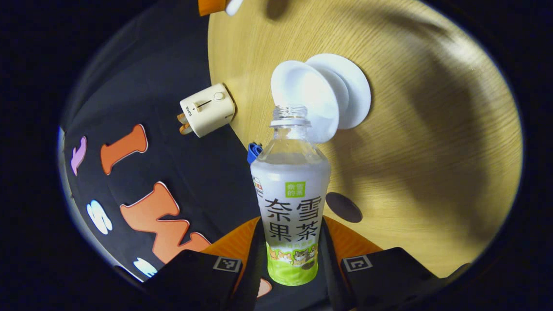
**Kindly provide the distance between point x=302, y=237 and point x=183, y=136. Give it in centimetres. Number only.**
67.8

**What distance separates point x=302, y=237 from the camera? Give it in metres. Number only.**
0.103

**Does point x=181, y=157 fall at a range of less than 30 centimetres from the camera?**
no

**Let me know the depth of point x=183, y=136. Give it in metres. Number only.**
0.598

